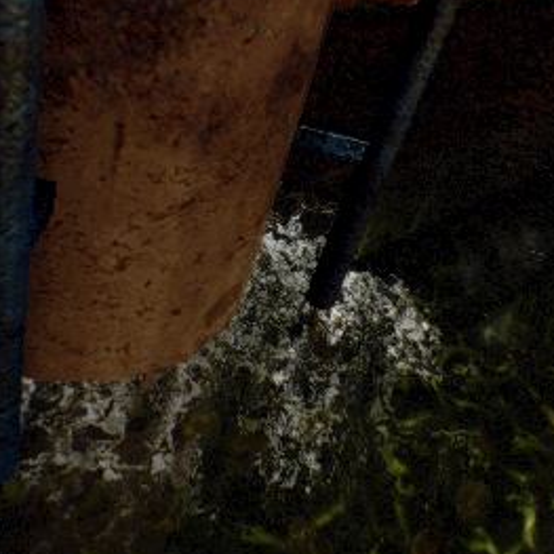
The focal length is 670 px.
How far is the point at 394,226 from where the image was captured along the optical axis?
25.6ft

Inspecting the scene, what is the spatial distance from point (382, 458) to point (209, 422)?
5.19 metres

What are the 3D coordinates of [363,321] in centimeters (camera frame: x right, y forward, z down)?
(95, 744, 46)

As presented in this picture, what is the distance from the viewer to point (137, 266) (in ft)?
5.04

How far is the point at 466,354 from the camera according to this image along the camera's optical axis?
7.97m

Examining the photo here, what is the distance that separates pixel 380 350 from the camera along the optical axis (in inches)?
290

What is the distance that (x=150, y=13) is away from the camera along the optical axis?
114cm

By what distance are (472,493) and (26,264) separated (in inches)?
51.6

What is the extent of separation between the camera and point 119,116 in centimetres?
127

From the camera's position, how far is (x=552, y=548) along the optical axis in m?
6.77

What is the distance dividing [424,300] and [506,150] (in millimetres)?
2494

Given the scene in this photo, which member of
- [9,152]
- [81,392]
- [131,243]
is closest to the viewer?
[9,152]

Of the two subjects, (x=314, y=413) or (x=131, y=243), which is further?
(x=314, y=413)

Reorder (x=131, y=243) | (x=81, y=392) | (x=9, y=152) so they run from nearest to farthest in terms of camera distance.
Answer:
(x=9, y=152) → (x=131, y=243) → (x=81, y=392)

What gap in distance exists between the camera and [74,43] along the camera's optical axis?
3.78ft

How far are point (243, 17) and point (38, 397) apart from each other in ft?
3.62

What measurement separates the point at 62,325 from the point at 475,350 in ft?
23.3

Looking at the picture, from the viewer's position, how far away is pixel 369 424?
22.4ft

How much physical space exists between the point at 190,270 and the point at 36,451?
0.73 meters

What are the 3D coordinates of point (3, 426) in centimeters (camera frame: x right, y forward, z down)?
(-54, 139, 29)

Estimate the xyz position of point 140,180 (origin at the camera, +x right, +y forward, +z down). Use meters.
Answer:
(-0.28, 1.37, -0.20)

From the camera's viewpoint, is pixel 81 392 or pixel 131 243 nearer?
pixel 131 243
